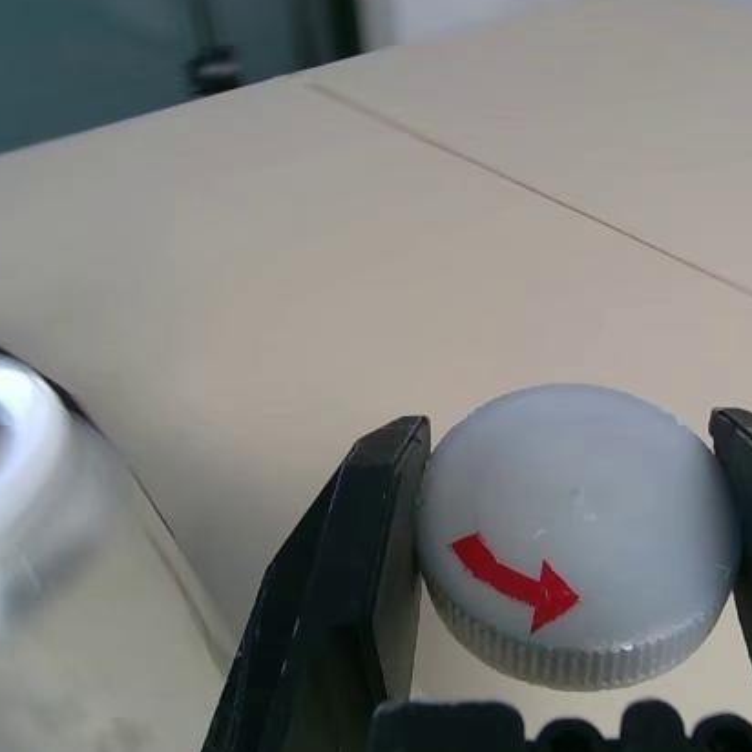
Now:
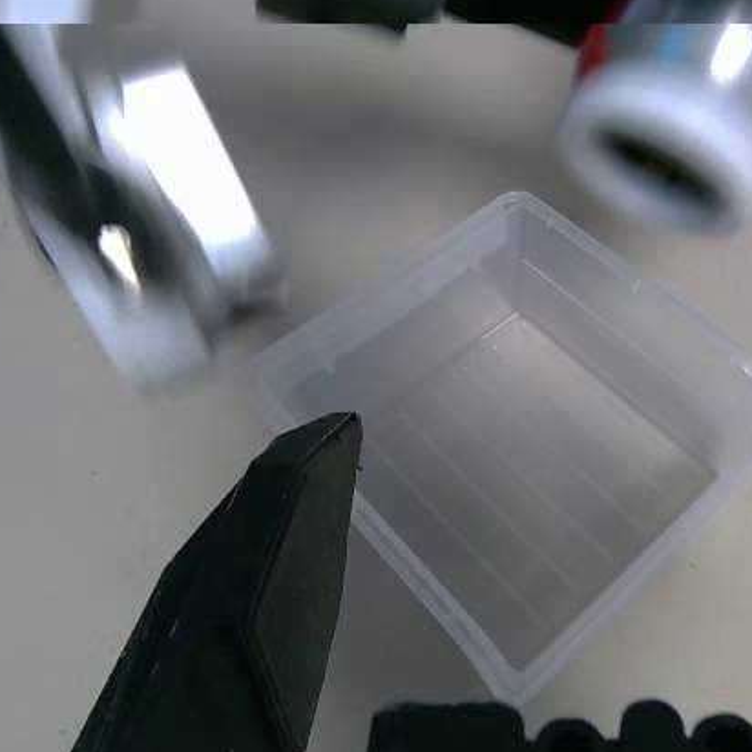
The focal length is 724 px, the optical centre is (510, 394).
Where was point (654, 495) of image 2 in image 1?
out of view
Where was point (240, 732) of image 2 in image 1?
on the gripper
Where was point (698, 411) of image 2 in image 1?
out of view
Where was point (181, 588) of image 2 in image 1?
on the gripper
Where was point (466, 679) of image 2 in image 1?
out of view
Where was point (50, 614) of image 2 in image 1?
out of view
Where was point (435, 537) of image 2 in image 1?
out of view
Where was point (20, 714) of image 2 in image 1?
out of view
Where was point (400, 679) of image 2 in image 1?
out of view
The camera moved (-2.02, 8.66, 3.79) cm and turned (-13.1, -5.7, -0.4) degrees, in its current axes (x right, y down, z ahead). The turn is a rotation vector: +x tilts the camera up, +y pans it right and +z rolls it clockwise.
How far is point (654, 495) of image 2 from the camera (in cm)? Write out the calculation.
Same point in image 1: out of view, so can't triangulate
Depth by eye ≈ 20.8 cm
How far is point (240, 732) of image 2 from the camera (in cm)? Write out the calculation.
Same point in image 1: it moves with the camera, so can't triangulate
Depth by eye ≈ 8.4 cm
